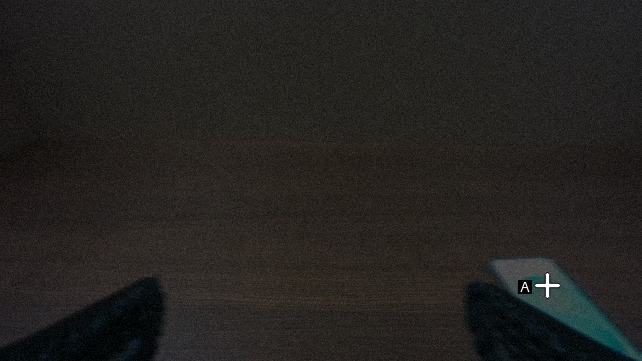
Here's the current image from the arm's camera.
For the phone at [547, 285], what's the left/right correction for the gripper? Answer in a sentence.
Relative to the jaws, the side-to-side position of the phone at [547, 285] is 21.9 cm to the right.
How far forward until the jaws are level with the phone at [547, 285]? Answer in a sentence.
The forward distance from the fingertips along the tool axis to the phone at [547, 285] is 16.6 cm.
